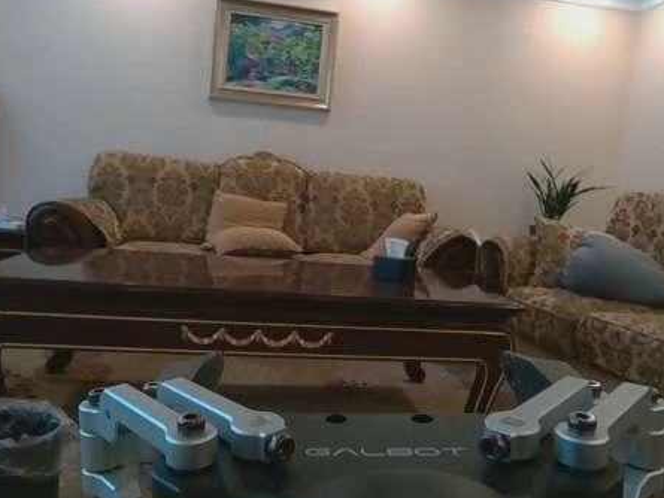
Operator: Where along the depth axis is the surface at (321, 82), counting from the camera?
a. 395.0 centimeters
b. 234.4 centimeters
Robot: a. 395.0 centimeters
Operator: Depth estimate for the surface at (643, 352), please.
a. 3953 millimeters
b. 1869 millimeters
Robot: b. 1869 millimeters
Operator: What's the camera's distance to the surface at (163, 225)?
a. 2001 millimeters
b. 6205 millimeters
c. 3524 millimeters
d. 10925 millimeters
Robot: c. 3524 millimeters
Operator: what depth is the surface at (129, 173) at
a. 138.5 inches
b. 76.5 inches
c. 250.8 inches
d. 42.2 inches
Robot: a. 138.5 inches
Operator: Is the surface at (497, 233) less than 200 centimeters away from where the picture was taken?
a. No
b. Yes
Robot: a. No
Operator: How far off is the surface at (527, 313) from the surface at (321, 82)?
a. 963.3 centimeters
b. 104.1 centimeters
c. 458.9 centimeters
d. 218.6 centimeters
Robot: d. 218.6 centimeters
